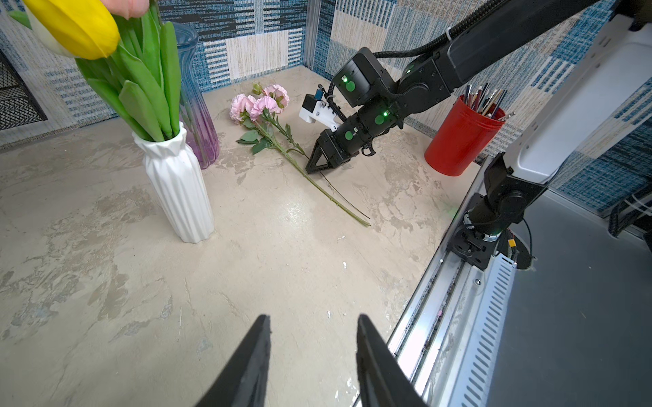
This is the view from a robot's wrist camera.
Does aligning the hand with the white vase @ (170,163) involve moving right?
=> no
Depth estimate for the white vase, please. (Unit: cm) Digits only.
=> 26.1
